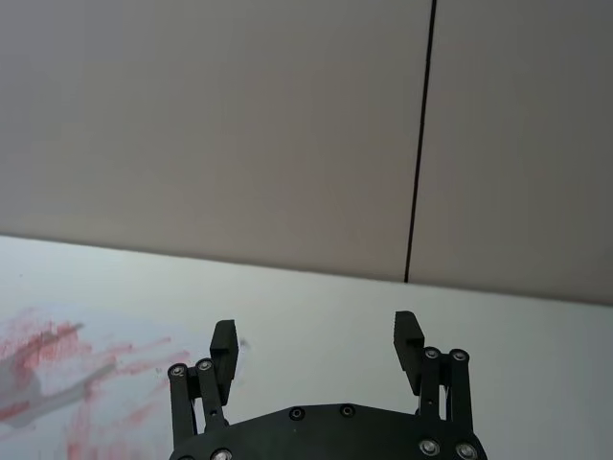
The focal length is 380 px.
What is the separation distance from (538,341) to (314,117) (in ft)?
1.157

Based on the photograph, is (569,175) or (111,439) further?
(569,175)

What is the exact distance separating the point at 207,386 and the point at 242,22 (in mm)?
406

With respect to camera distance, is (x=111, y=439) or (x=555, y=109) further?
(x=555, y=109)

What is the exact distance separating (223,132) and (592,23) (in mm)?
402

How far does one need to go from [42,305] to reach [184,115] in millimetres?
288

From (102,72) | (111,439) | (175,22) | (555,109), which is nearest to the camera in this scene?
(111,439)

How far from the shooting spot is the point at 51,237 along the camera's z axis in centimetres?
58.7

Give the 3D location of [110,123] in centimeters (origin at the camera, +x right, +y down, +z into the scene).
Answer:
(-26.6, -14.4, 50.3)

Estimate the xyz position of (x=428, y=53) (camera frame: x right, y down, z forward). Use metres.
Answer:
(0.127, -0.186, 0.394)

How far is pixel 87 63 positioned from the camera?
47.5cm

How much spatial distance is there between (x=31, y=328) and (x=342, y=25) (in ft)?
1.564

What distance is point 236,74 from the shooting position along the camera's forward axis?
17.51 inches

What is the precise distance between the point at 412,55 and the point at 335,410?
388 mm

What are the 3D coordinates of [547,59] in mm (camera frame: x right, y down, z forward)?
(239, -171, 373)

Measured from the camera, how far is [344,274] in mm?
517

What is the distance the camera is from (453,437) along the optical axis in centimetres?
10.0

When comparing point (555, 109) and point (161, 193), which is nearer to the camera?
point (555, 109)

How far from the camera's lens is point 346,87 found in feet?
1.392

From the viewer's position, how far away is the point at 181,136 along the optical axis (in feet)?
1.604

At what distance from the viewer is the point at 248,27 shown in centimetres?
42.2

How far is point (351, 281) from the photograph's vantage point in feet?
1.628

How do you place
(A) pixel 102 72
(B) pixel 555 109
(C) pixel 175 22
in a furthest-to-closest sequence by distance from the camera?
1. (A) pixel 102 72
2. (C) pixel 175 22
3. (B) pixel 555 109
